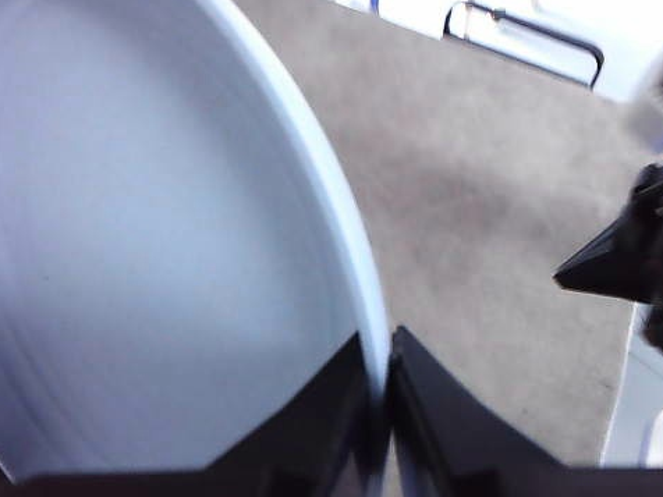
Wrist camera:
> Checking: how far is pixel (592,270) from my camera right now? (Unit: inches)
about 15.0 in
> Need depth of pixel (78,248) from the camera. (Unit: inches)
about 7.4 in
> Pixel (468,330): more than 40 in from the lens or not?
no
